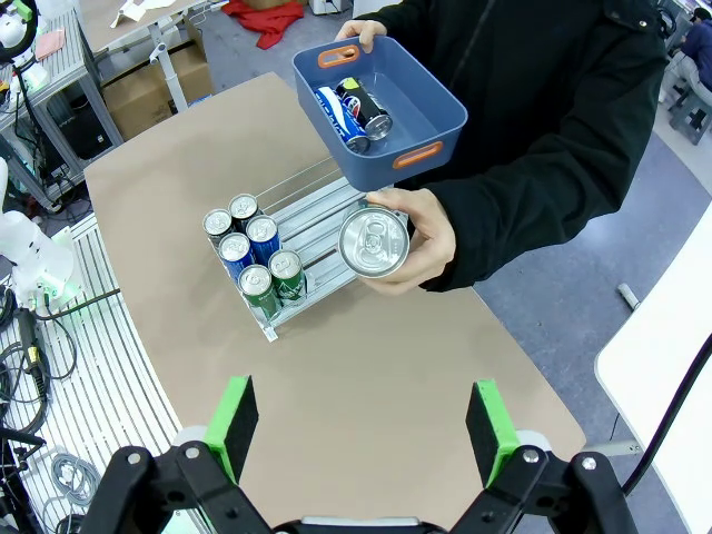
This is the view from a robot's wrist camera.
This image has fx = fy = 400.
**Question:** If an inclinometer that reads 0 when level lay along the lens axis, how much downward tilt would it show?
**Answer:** approx. 64°

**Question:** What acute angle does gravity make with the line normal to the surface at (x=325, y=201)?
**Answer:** approx. 1°

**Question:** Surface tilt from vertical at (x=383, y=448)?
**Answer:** approx. 90°

